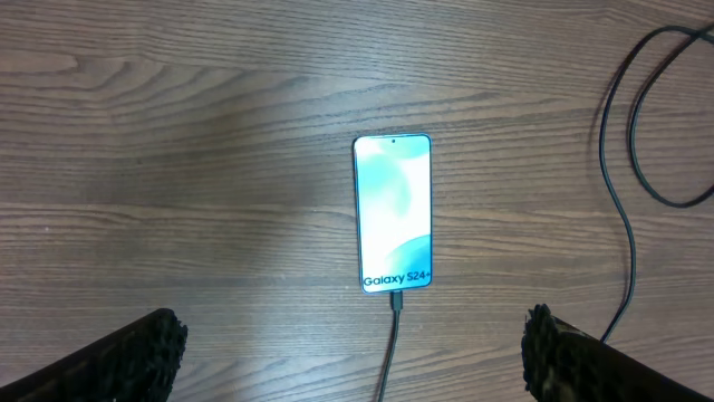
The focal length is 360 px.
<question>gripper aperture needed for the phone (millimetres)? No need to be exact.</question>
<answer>Approx. 74 mm.</answer>
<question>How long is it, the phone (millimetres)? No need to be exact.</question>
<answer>Approx. 156 mm.</answer>
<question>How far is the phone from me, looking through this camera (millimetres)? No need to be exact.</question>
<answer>Approx. 345 mm.</answer>
